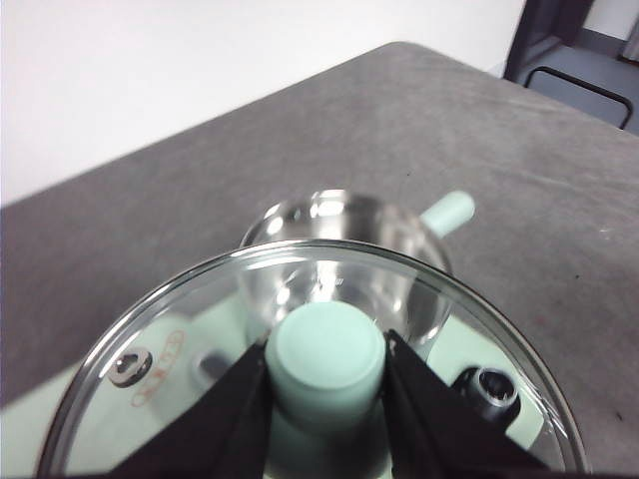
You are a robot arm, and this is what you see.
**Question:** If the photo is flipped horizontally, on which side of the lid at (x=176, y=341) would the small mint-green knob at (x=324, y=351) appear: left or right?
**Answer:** Left

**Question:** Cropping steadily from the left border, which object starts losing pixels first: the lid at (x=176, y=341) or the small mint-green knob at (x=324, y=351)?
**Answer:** The lid

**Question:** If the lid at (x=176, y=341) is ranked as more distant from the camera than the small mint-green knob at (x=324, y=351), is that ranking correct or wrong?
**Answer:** Correct

